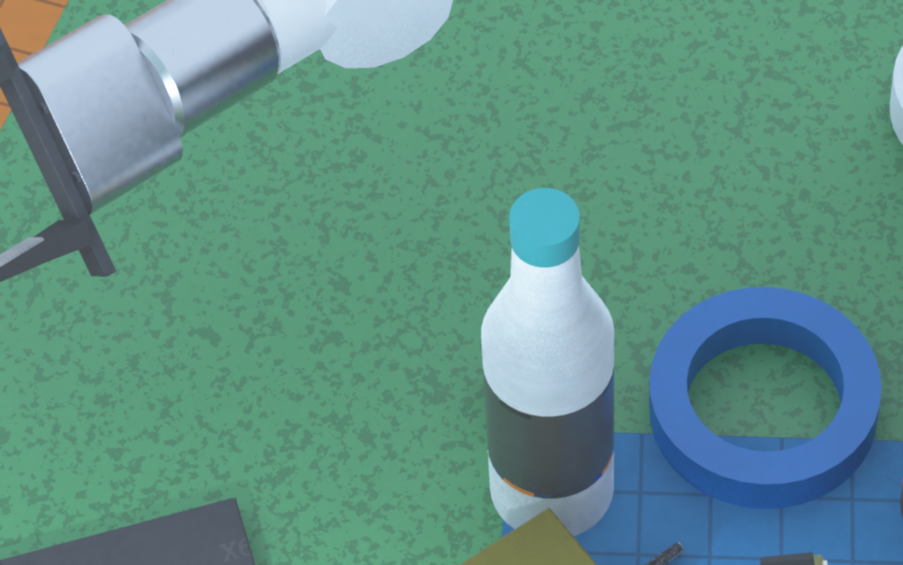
Which has more distance from the camera: point (567, 210) or point (52, 369)?
Point (52, 369)
Which one's nearer, point (15, 42) or the bottle located at (549, 374)?
The bottle located at (549, 374)
How long would a straight line from the bottle located at (549, 374) to point (291, 465) be? A rough figure will do.
0.2 m
How far away does point (386, 119) sit from the point where this was shot? A rough figure will do.
1.8 m
